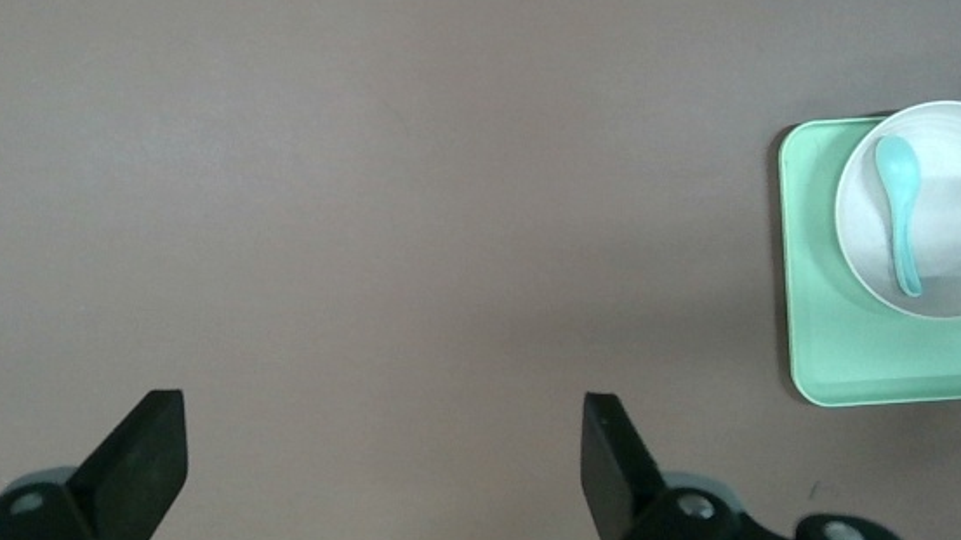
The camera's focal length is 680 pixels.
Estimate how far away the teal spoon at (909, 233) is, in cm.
62.5
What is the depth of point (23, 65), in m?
0.617
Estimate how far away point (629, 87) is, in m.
0.622
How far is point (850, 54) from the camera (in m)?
0.623
